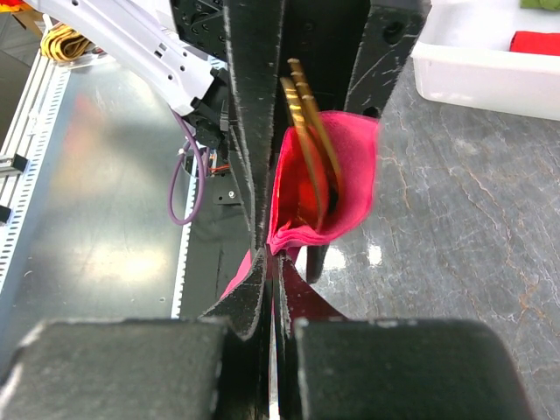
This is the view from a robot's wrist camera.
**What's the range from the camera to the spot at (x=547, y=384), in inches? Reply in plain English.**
From the lens, the spot at (x=547, y=384) is about 14.0 in away.

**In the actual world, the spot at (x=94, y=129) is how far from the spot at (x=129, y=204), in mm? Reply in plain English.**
From the spot at (x=94, y=129) to the spot at (x=129, y=204) it is 207 mm.

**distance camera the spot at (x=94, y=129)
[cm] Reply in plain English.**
Looking through the camera, the spot at (x=94, y=129) is about 67.2 cm away.

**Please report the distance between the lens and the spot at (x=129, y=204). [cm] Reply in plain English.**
The spot at (x=129, y=204) lies at roughly 58.1 cm from the camera.

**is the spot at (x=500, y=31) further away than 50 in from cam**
no

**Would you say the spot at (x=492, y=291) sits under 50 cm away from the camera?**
yes

